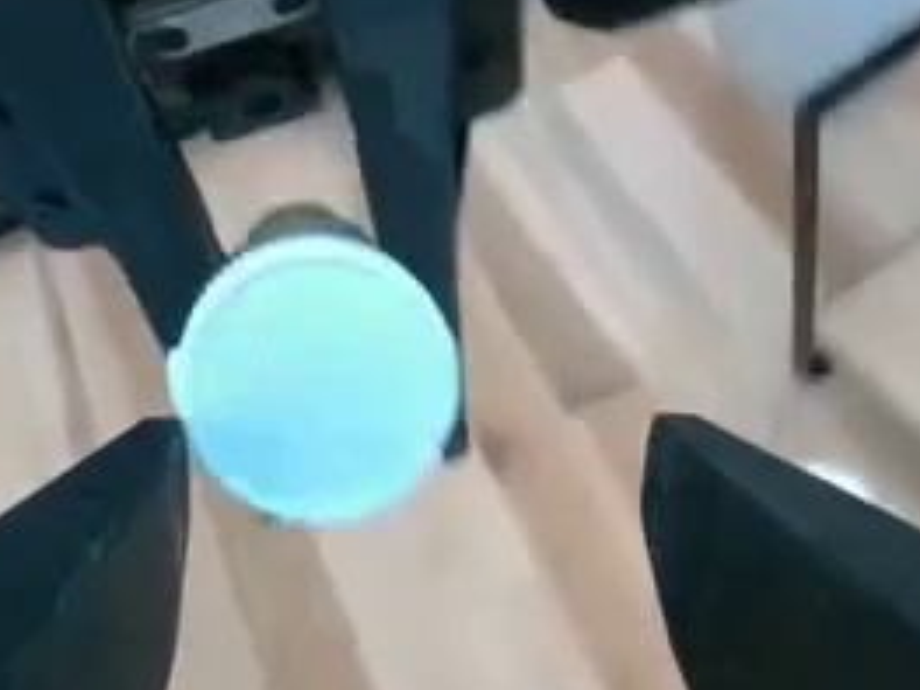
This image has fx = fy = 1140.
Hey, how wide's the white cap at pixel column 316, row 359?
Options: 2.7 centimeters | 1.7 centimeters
2.7 centimeters
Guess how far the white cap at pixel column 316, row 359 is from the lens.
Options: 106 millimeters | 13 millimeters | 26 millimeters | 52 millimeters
106 millimeters
